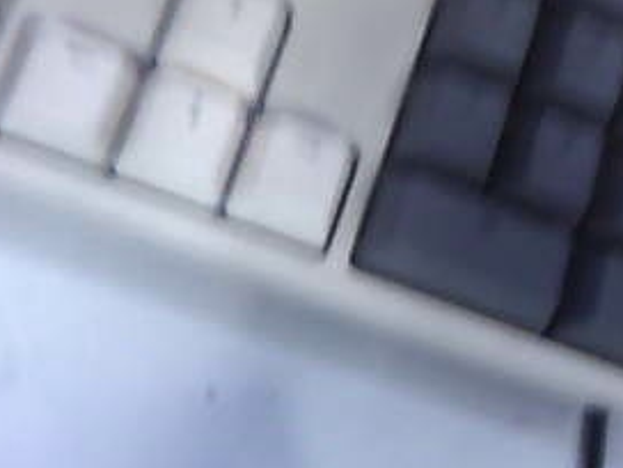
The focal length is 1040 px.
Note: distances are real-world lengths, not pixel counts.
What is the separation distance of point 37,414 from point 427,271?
7.4 centimetres

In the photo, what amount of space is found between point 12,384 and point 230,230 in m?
0.05

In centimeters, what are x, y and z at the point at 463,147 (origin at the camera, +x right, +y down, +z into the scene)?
(2.7, -1.5, 18.0)

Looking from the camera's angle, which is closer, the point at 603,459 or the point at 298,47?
the point at 298,47

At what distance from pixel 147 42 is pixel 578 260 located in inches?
3.29

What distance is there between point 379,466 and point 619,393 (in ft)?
0.16

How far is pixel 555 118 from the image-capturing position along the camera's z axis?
182 millimetres

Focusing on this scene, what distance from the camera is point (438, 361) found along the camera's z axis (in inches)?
8.48

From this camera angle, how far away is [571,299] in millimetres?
182

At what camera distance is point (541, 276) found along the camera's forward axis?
18.1 cm

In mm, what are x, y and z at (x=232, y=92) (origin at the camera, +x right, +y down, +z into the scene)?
(-13, -24, 176)

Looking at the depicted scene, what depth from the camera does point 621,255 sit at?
7.14 inches

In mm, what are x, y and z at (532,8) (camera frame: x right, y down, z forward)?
(40, -41, 185)

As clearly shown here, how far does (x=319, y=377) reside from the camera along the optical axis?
20.7cm

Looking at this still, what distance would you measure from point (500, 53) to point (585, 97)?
0.02m

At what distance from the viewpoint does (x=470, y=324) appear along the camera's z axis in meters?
0.18

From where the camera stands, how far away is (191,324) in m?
0.20

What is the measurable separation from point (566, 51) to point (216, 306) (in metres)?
0.08

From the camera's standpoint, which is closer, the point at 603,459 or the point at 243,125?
the point at 243,125

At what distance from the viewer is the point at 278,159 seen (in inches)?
6.99

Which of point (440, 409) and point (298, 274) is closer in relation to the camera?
point (298, 274)
